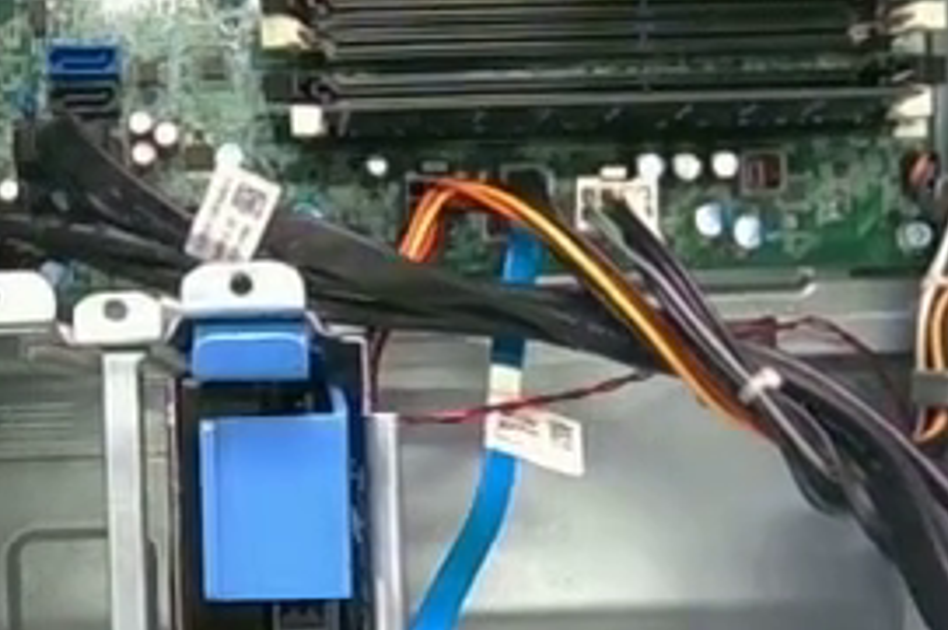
For the blue plastic block seen at (278,474), the width is two centimetres.
The z-distance from the camera to the blue plastic block seen at (278,474) is twenty centimetres.
